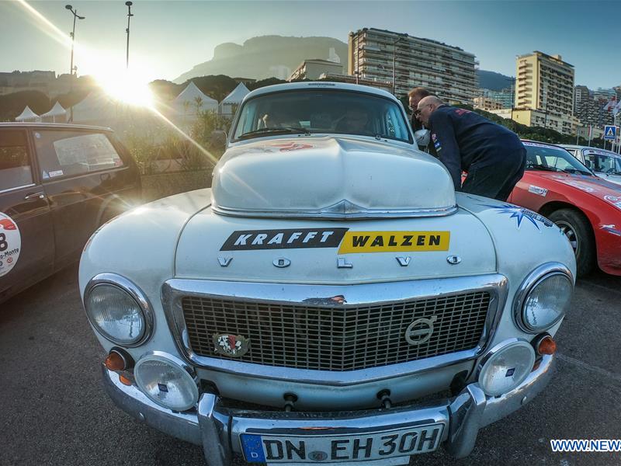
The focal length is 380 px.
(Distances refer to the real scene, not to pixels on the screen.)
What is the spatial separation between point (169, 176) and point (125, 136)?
388 cm

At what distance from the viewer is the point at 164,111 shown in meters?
19.3

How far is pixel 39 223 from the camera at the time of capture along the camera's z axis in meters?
3.32

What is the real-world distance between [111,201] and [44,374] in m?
2.23

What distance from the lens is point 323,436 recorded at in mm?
1305

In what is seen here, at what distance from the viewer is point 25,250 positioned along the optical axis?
314 centimetres

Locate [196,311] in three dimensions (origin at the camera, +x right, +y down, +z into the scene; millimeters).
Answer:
(-424, 292, 1447)

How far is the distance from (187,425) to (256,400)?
26 cm

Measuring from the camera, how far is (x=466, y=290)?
143cm

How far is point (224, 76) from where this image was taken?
4894 centimetres

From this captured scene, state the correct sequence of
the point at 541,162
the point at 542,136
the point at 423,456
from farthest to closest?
1. the point at 542,136
2. the point at 541,162
3. the point at 423,456

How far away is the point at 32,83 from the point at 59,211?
8025cm

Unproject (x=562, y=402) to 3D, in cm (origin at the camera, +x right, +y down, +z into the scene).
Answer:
(147, 99, 219)

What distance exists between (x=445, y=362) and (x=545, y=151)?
513 centimetres

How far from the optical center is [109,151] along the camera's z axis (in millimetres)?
4618

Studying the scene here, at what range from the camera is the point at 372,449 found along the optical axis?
134cm

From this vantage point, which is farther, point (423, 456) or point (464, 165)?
point (464, 165)

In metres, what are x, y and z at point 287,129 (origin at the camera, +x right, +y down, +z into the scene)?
(-0.16, -0.74, 2.76)

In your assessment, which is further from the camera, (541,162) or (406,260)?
(541,162)

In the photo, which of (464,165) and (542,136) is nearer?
(464,165)

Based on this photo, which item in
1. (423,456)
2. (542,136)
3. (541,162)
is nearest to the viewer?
(423,456)

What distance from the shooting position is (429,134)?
3404mm

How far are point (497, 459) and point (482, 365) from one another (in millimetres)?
623
